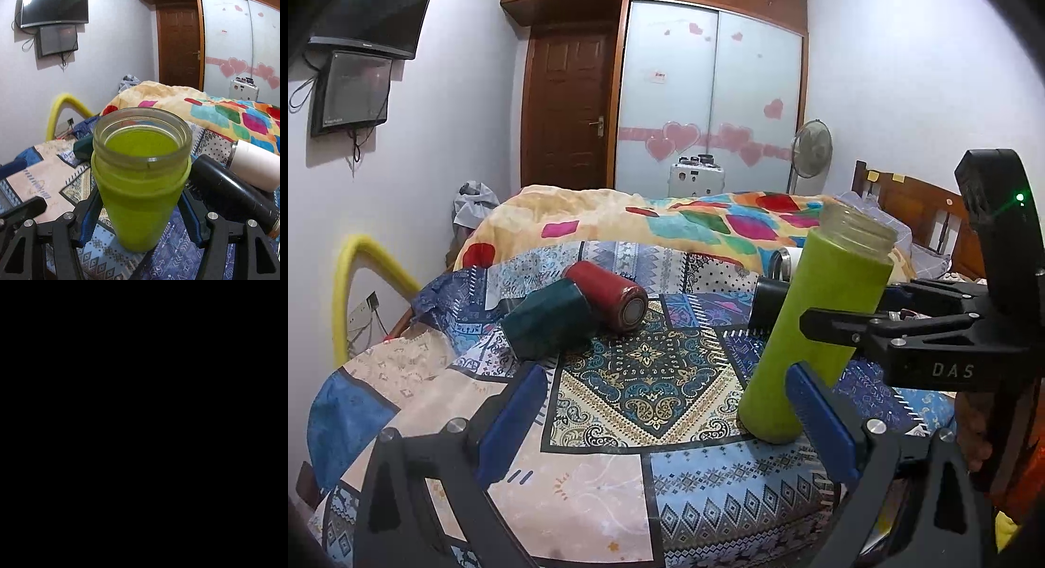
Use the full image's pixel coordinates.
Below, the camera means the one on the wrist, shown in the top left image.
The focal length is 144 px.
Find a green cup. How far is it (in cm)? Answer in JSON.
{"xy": [141, 184], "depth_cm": 6.7}
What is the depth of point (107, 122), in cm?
8.8
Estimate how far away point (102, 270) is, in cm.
14.4
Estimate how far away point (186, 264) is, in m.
0.144
